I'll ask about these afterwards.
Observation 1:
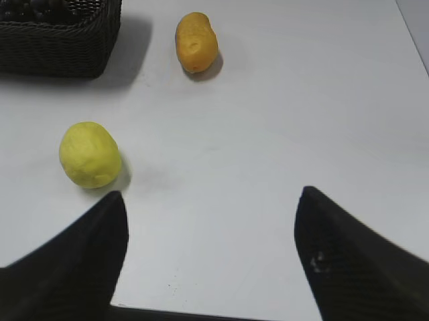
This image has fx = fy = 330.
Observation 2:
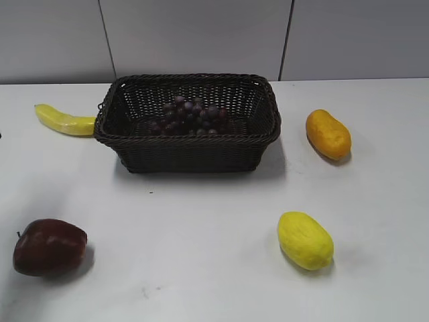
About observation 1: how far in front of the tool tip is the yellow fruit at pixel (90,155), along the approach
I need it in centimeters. About 22.5 cm
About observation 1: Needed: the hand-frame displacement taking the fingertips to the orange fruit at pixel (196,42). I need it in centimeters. Left 1.6 cm, up 1.6 cm and forward 40.6 cm
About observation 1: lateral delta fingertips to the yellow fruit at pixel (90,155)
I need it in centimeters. Left 12.7 cm
